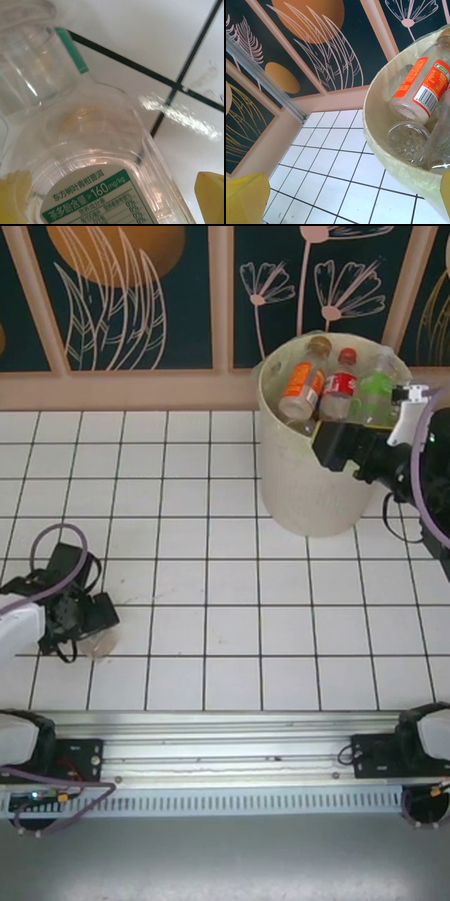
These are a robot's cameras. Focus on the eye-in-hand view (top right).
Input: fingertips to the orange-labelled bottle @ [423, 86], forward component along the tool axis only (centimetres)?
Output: 16.6
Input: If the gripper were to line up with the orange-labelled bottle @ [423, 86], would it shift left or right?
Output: right
